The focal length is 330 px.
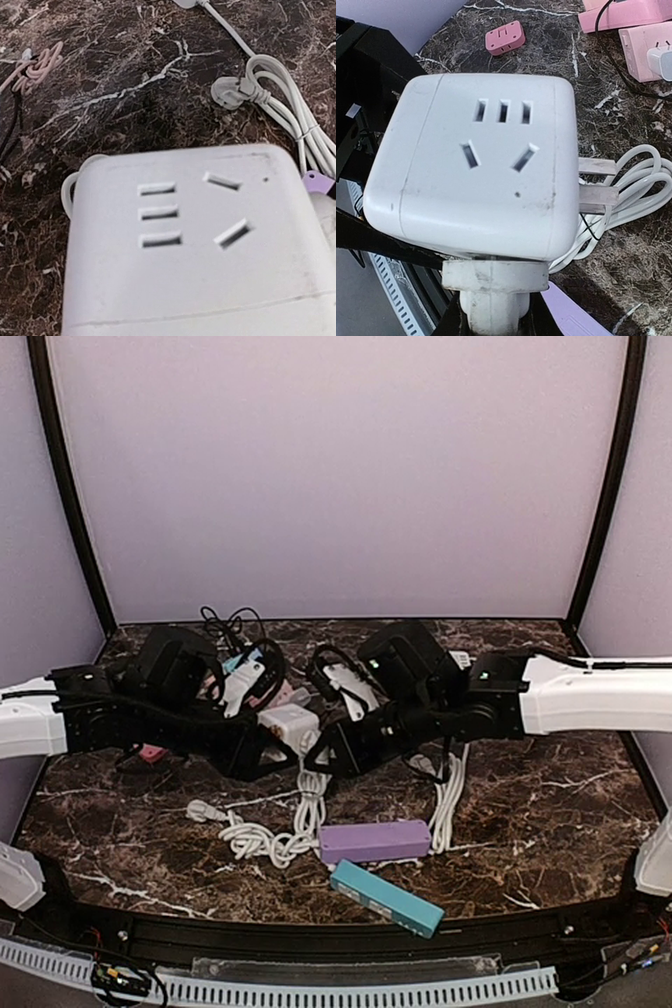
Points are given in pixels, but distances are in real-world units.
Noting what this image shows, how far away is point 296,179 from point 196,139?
0.823 feet

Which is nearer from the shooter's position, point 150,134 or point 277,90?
point 150,134

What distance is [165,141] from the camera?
0.312 m

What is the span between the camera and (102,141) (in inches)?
11.86

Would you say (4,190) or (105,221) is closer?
(105,221)

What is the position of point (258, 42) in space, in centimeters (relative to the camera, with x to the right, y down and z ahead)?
(11.3, -16.1, 38.9)

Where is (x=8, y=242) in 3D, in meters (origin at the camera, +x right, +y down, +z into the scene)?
(-0.136, 0.061, 0.252)

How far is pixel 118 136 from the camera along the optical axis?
306 mm

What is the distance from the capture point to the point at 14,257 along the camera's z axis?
24.9 centimetres

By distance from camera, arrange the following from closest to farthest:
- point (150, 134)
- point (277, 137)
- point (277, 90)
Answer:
point (150, 134) < point (277, 137) < point (277, 90)

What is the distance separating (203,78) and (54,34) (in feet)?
0.583

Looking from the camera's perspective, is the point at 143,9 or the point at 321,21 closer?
the point at 143,9

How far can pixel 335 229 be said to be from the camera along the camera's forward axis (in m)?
0.071

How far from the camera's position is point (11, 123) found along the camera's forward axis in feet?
0.921

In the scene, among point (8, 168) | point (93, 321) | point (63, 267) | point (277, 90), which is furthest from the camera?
point (277, 90)

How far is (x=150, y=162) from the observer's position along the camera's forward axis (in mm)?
73

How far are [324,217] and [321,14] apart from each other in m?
0.502

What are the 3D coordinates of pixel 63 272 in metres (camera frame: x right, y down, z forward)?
(-0.087, 0.084, 0.252)

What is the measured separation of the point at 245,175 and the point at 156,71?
29.4cm

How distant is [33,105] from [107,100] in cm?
7.4

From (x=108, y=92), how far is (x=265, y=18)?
0.820 feet

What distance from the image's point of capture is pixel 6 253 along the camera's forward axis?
249 mm

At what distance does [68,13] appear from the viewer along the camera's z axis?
35.8cm
